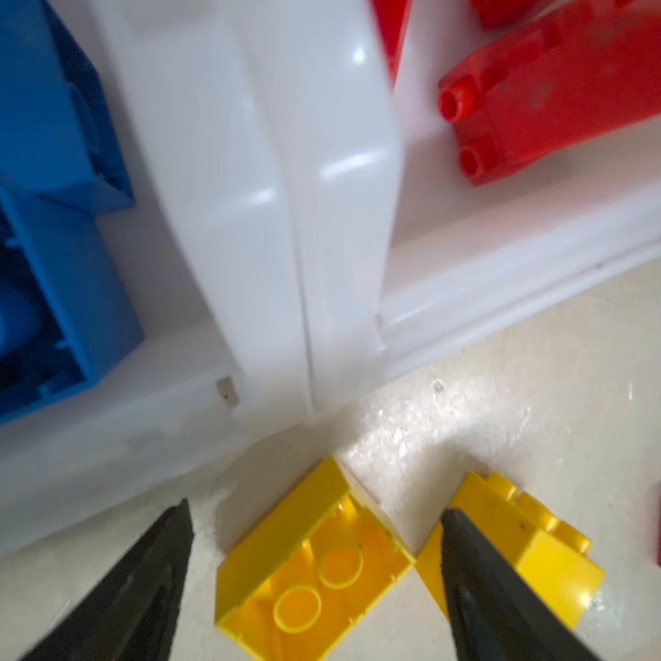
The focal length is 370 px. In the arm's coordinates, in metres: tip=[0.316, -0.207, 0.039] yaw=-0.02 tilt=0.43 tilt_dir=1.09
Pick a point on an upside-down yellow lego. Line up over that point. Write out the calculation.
Upside-down yellow lego: at (309, 576)
Spot straight below the gripper: (309, 517)
Gap right in the picture ≈ 0.000 m
Gap up in the picture ≈ -0.017 m
Picture right, in the arm's axes = (cos(yaw), sin(yaw)) = (cos(-0.02), sin(-0.02)) = (1.000, -0.020)
Picture up, in the arm's axes = (-sin(yaw), cos(yaw)) = (0.020, 1.000)
Move = gap right × picture right + gap up × picture up = 0.000 × (1.000, -0.020) + (-0.017) × (0.020, 1.000) = (0.000, -0.017) m
Target = tip + move = (0.316, -0.207) + (0.000, -0.017) = (0.316, -0.224) m
Distance to move = √(0.000² + (-0.017)²) = 0.017 m
Lined up before the move (within 0.02 m)? 0.017 < 0.02, so yes
